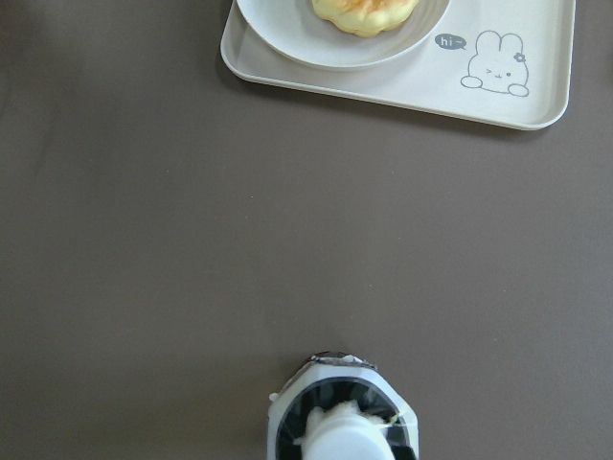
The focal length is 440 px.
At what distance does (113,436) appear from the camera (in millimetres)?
332

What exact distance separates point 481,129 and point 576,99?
3.54 inches

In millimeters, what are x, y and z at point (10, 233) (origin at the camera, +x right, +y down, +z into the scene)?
(-252, 4, 373)

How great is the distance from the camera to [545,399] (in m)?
0.330

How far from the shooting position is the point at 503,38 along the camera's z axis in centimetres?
40.3

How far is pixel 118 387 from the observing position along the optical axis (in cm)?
34.1

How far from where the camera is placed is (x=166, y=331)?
35.0 centimetres

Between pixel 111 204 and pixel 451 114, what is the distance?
301 millimetres

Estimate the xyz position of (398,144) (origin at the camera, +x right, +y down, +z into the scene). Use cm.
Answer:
(7.9, -7.3, 38.2)

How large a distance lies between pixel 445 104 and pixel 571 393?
9.88 inches

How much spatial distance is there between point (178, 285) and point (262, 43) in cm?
23.0

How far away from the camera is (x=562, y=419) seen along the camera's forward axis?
326 mm

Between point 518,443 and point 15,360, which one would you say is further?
point 15,360

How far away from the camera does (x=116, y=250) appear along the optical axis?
0.367 metres

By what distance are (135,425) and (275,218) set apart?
19.1cm

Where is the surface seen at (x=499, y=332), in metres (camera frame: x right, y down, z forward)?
(0.148, 0.080, 0.343)

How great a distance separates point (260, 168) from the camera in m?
0.381

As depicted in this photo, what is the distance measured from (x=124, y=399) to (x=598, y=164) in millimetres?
428

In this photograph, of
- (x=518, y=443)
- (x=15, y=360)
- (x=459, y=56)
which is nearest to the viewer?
(x=518, y=443)

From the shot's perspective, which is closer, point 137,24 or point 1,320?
point 1,320

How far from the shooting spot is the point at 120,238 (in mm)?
370

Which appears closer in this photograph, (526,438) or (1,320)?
(526,438)

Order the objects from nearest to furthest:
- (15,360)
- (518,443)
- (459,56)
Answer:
1. (518,443)
2. (15,360)
3. (459,56)
